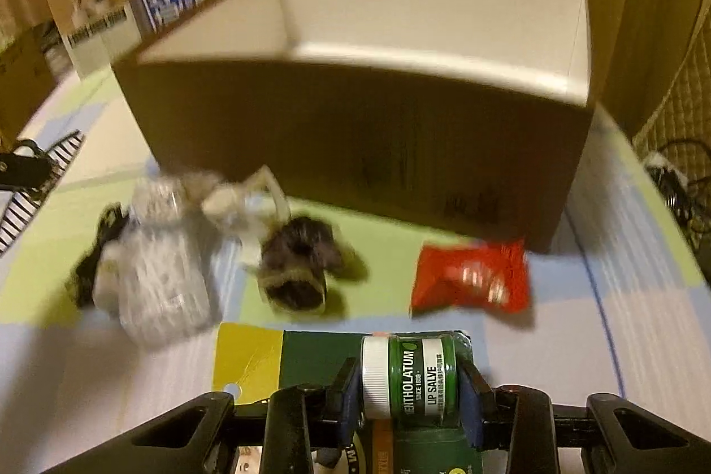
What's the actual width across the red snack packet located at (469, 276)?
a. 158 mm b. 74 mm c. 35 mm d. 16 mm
c
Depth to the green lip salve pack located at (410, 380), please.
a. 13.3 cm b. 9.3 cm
a
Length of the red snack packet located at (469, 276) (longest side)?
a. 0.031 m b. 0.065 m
b
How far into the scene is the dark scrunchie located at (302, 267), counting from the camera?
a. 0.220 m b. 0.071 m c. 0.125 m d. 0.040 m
a
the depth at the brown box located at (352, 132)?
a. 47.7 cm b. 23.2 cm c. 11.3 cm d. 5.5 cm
b
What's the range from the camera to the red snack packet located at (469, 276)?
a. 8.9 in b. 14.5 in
a
